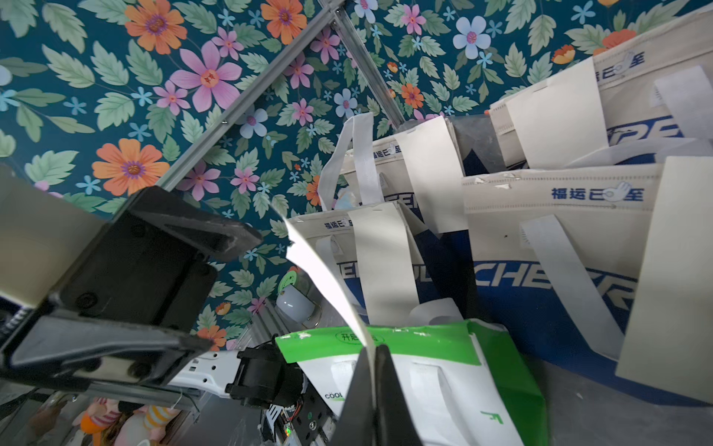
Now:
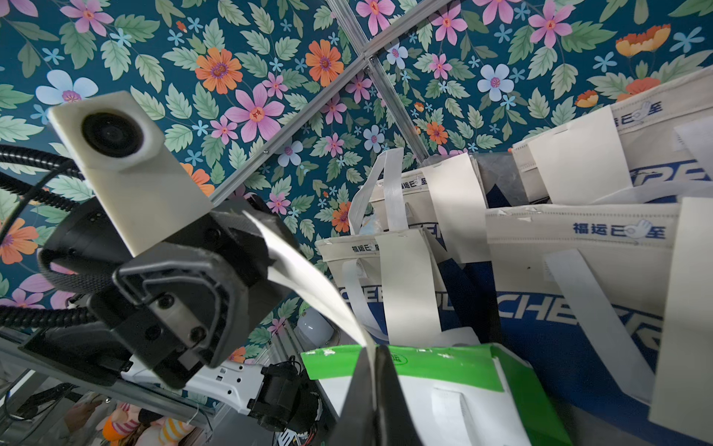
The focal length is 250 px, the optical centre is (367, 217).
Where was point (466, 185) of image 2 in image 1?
[442, 152]
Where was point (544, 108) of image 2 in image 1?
[521, 66]
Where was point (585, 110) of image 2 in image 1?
[561, 67]
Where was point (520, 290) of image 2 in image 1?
[497, 258]
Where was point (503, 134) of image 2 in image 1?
[479, 95]
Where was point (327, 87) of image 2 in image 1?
[290, 45]
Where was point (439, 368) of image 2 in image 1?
[416, 345]
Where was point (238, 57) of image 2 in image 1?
[179, 8]
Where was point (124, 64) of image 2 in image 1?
[29, 17]
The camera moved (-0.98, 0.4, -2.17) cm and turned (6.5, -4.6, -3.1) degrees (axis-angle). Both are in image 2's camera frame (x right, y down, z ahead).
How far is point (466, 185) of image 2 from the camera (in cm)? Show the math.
Match in image 1: (442, 152)
Lens distortion: small
With the camera's turn undone = (442, 152) rotated by (-6.5, 4.6, 3.1) degrees = (465, 185)
Parallax in x = 465 − 466 = -1 px, too small to triangulate
Depth by eye ≈ 31.7 cm
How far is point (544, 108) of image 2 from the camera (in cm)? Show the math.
Match in image 1: (521, 66)
Lens distortion: small, but non-square pixels can throw off triangulation
Depth by eye ≈ 57.5 cm
